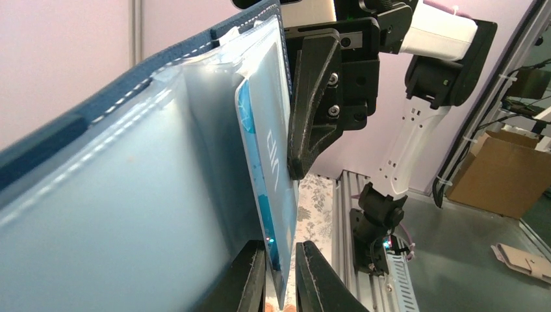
Is it pixel (410, 129) or pixel (95, 77) that's farther from the camera?
Answer:
pixel (95, 77)
In the actual world, pixel (95, 77) is how far from pixel (324, 21) (meters)? Round it.
Answer:
0.79 m
what's the real distance pixel (147, 214) to pixel (195, 71)
Give it in meters. Round it.
Answer:
0.04 m
Tell me the depth offset from pixel (147, 214) to pixel (510, 104). Give it in meters. Round it.
Answer:
0.68 m
What distance is pixel (324, 21) from the camera at (meters)? Round it.
Answer:
0.17 m
Now determine: pixel (195, 71) or pixel (430, 84), which is farther from the camera?
Answer:
pixel (430, 84)
Measure pixel (510, 104) to pixel (430, 84), straight line. Give it in meters. Round it.
Answer:
0.48 m
